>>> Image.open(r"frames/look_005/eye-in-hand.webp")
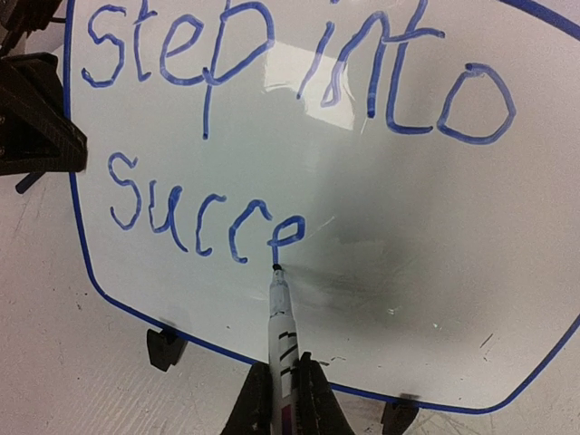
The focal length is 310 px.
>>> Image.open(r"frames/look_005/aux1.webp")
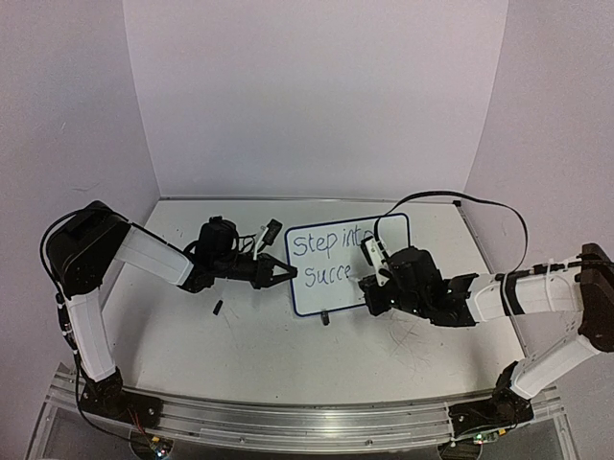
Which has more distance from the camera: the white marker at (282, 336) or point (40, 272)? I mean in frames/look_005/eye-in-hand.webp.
point (40, 272)
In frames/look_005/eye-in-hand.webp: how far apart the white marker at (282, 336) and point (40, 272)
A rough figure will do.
26 cm
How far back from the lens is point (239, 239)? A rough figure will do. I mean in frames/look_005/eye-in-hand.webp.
14 cm
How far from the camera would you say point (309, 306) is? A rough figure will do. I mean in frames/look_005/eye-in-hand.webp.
14 cm
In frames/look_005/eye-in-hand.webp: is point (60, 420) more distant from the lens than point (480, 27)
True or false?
true
